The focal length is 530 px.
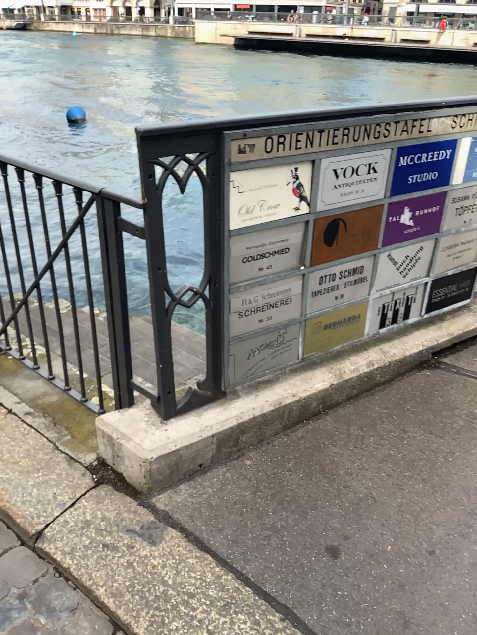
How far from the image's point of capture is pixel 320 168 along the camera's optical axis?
1.73m

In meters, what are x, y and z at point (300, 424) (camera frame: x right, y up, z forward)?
(0.25, -0.46, 2.14)

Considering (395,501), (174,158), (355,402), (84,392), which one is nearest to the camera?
(174,158)

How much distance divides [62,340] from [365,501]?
1507 mm

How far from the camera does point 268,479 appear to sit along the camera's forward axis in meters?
1.90

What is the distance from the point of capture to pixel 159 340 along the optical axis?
1.77 meters

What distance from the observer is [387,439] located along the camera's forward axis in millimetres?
2062

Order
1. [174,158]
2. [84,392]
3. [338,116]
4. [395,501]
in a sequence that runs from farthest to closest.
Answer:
[84,392] > [395,501] > [338,116] > [174,158]

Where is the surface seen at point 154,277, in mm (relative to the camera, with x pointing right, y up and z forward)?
(-257, 101, 1643)

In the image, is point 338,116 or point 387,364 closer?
point 338,116

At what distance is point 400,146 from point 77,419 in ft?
5.43

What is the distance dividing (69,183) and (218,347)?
2.43ft

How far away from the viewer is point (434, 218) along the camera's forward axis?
215 centimetres

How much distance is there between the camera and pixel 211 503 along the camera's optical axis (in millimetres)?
1812

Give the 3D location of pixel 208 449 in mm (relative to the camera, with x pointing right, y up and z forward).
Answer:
(-103, -496, 1907)

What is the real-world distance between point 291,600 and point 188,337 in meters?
2.63

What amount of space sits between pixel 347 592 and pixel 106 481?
89 centimetres

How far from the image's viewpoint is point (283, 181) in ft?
5.52

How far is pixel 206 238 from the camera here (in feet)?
5.59

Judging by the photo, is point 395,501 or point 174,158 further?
point 395,501

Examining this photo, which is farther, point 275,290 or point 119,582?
point 275,290

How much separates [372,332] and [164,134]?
126 centimetres

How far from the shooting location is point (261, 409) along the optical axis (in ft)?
6.54
